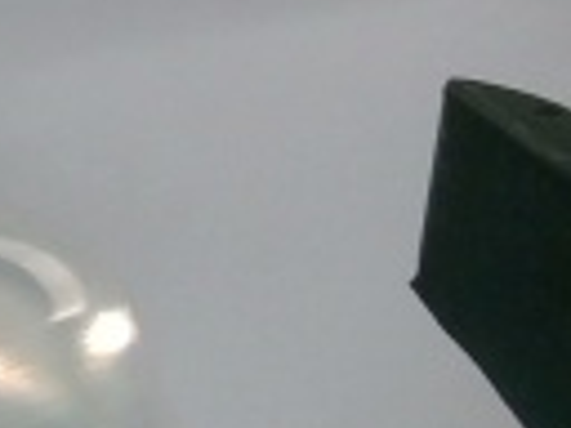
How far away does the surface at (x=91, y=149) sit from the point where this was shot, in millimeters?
About 273 millimeters

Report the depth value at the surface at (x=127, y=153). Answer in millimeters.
About 278 millimeters

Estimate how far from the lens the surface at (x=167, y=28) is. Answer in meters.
About 0.310 meters

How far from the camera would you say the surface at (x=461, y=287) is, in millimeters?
About 109 millimeters

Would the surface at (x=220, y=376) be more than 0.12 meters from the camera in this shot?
Yep

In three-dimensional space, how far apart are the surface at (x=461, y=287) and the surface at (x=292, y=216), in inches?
About 7.3 inches

